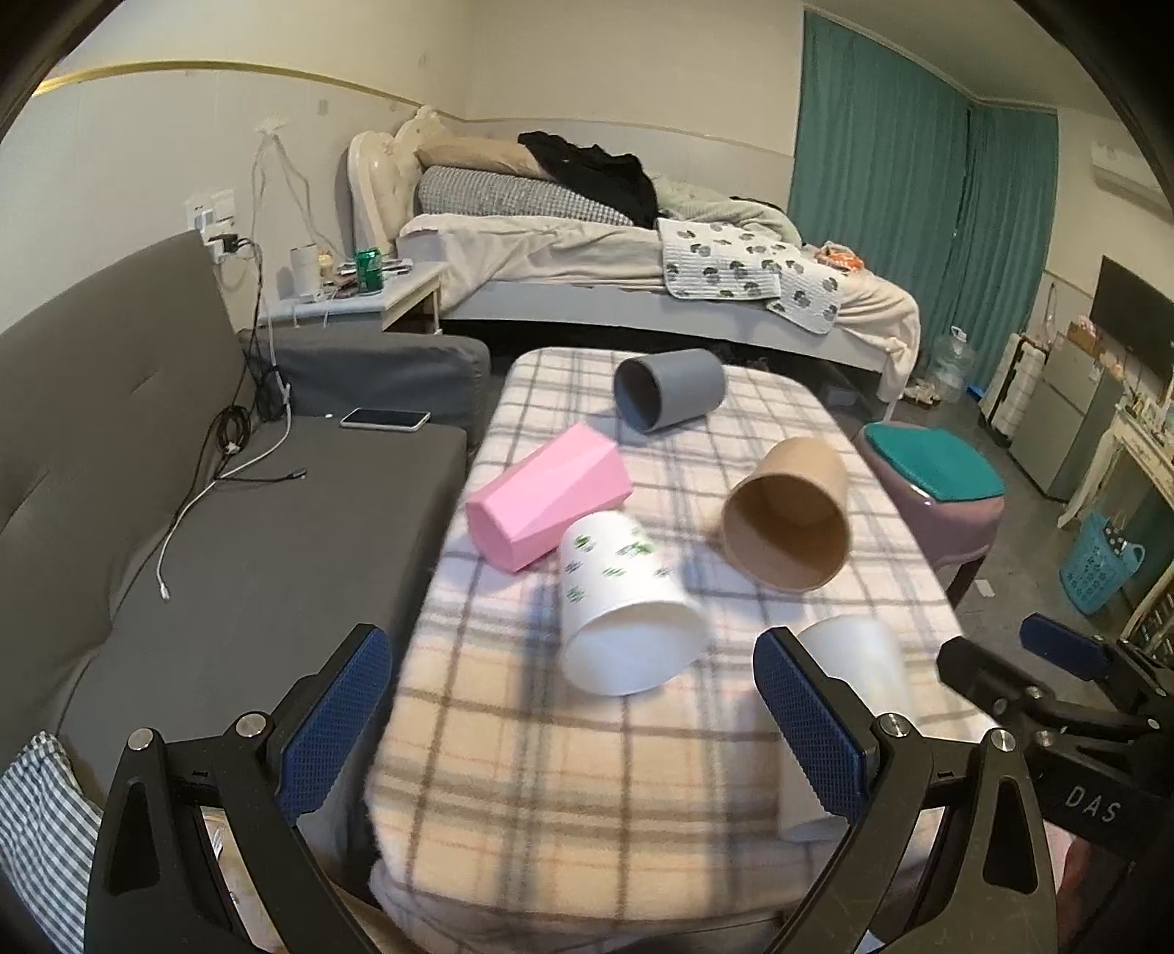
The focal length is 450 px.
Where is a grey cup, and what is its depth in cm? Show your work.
Location: (668, 387)
Opposite edges: (664, 352), (676, 426)
Apparent size = sqrt((676 - 664)**2 + (426 - 352)**2) = 75 px
Physical size ~ 7.0 cm
Depth = focal length * physical size / apparent size = 450 * 7.0 / 75 = 42.0 cm
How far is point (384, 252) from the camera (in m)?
1.306
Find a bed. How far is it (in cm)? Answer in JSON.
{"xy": [624, 272], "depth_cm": 133.0}
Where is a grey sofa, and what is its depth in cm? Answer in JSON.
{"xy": [221, 551], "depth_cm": 51.2}
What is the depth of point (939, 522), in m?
0.463
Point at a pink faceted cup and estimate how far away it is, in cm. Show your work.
Location: (551, 496)
Opposite edges: (475, 547), (618, 449)
Apparent size = sqrt((618 - 475)**2 + (547 - 449)**2) = 173 px
Physical size ~ 11.0 cm
Depth = focal length * physical size / apparent size = 450 * 11.0 / 173 = 28.6 cm
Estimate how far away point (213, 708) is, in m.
0.340
